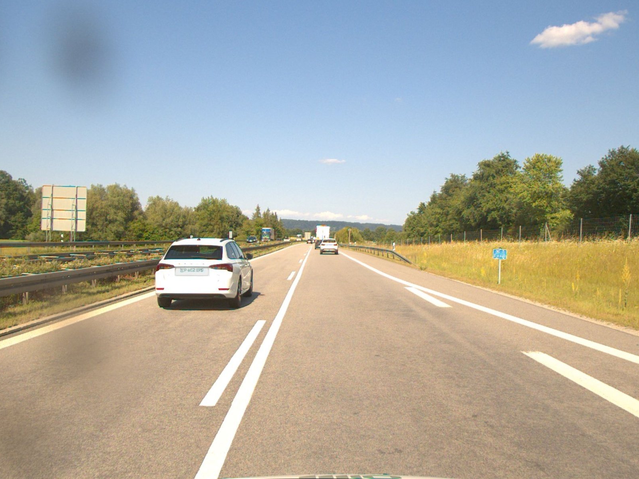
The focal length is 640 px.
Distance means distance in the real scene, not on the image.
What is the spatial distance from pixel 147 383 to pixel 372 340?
3.95 meters

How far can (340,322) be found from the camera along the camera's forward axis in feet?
39.0

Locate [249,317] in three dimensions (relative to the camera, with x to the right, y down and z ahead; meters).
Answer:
(-1.37, 1.43, 12.50)

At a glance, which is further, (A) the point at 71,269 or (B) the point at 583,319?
(A) the point at 71,269

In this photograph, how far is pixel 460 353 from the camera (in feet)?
29.0

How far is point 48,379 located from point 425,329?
6128 mm

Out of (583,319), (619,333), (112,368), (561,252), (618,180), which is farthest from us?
(618,180)

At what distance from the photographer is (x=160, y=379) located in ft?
22.8

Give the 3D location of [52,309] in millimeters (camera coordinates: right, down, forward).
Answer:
(-5107, 1268, 12305)

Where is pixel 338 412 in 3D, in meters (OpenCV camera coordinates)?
(0.17, 1.47, 5.74)

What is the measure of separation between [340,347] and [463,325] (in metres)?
3.42

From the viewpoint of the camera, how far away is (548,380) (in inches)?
281

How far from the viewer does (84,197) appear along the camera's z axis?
2239 inches

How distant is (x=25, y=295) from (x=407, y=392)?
9.76m

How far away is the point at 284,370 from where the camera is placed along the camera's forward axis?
7.62m

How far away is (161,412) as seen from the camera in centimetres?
570

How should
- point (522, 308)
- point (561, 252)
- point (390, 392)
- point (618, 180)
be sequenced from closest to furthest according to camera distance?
point (390, 392), point (522, 308), point (561, 252), point (618, 180)

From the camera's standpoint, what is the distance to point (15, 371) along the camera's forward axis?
7306 mm

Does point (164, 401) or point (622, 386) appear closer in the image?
point (164, 401)

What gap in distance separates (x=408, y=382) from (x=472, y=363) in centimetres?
147

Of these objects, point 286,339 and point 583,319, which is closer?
point 286,339

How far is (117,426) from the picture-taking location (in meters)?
5.26

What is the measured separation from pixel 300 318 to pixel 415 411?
260 inches
